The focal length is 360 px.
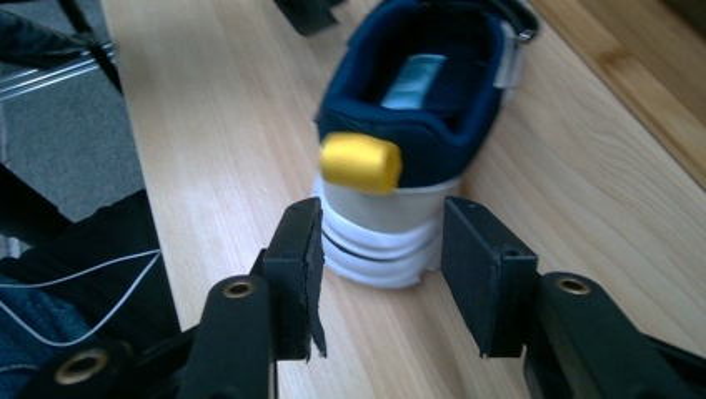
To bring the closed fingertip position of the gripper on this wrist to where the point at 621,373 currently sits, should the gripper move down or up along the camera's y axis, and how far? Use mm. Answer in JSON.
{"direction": "down", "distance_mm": 17}

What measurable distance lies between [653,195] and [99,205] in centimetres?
114.7

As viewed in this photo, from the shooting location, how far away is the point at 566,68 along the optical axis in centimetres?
24.9

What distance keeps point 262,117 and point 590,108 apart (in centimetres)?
21.8

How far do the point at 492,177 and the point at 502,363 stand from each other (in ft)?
0.343

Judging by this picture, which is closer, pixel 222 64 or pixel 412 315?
pixel 412 315

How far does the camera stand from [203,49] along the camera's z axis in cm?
27.3

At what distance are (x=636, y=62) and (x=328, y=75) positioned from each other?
0.205 m

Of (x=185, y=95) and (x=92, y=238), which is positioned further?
(x=92, y=238)

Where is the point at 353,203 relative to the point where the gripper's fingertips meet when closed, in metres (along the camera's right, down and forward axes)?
(-0.008, -0.005, 0.050)

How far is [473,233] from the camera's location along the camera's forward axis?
0.080 m

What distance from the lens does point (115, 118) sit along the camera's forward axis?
1.075 m

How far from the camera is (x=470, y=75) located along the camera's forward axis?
156 millimetres

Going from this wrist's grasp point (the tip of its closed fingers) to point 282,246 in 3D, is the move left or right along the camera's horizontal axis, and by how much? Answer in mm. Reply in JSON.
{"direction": "left", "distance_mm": 24}

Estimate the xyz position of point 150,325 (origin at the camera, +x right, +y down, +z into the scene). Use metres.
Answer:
(-0.150, 0.094, 0.268)

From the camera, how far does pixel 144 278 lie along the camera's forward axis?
289 mm

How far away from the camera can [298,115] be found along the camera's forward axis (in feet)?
0.805

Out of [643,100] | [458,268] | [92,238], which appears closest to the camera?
[458,268]

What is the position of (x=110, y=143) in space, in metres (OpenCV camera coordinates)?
(-0.700, -0.161, 1.041)

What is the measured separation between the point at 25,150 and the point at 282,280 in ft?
4.506

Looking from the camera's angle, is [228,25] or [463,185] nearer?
[463,185]

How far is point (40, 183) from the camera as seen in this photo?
39.74 inches

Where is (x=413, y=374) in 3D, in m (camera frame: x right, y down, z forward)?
(0.031, 0.089, 0.182)

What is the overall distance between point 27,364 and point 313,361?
0.573 feet

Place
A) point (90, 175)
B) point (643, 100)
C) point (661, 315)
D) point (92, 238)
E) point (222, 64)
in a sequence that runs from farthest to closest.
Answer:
point (90, 175)
point (92, 238)
point (222, 64)
point (643, 100)
point (661, 315)

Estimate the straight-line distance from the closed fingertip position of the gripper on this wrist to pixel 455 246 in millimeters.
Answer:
28

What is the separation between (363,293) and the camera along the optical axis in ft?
0.650
